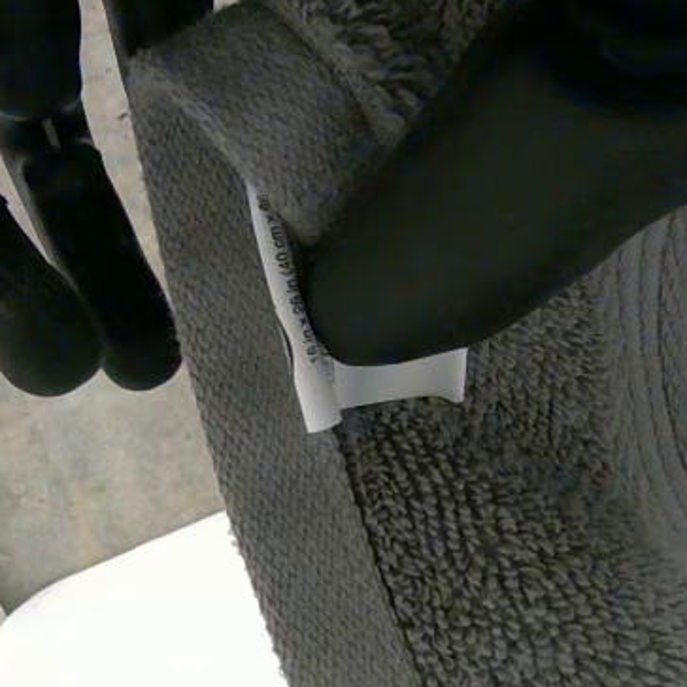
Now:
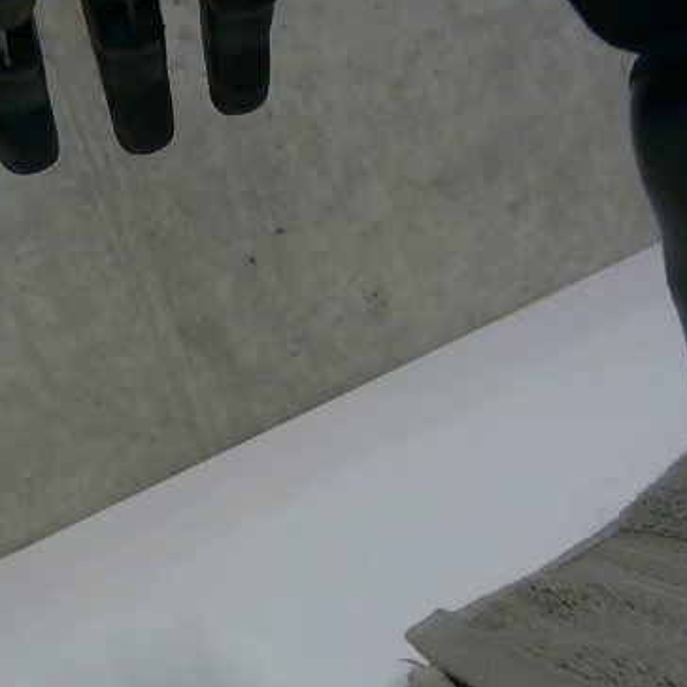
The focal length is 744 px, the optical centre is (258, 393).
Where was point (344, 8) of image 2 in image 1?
out of view
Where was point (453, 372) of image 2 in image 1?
out of view
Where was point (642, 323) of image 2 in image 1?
out of view
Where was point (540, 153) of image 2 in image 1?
out of view
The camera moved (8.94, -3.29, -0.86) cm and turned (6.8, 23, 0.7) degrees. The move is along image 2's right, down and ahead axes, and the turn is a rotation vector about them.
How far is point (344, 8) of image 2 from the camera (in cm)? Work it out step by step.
Match in image 1: out of view, so can't triangulate
Depth: about 69.1 cm
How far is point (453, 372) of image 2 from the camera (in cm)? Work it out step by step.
Match in image 1: out of view, so can't triangulate
Depth: about 67.6 cm
